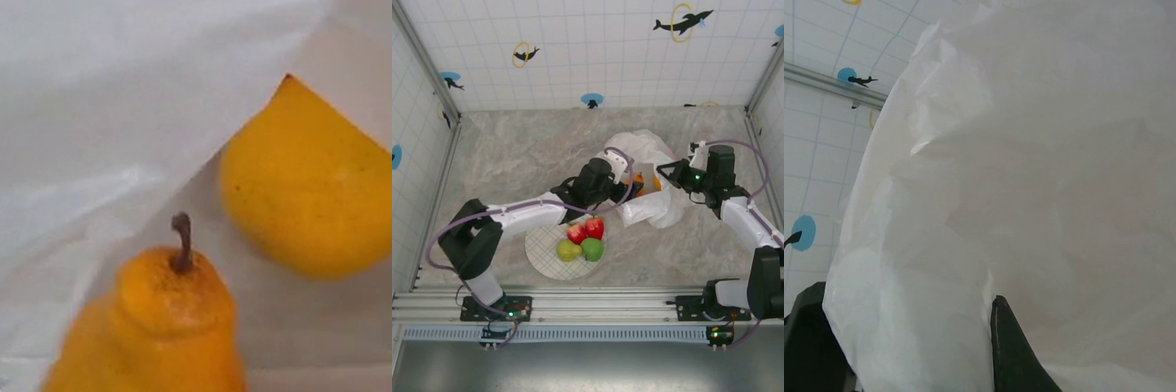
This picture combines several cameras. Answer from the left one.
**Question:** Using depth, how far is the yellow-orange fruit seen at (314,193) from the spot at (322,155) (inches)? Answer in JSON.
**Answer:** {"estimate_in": 0.5}

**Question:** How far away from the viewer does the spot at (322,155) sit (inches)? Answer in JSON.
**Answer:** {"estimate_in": 9.2}

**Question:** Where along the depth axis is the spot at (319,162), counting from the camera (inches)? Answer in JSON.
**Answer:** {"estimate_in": 9.2}

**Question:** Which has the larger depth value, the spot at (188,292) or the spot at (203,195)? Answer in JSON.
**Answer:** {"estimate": "spot at (203,195)"}

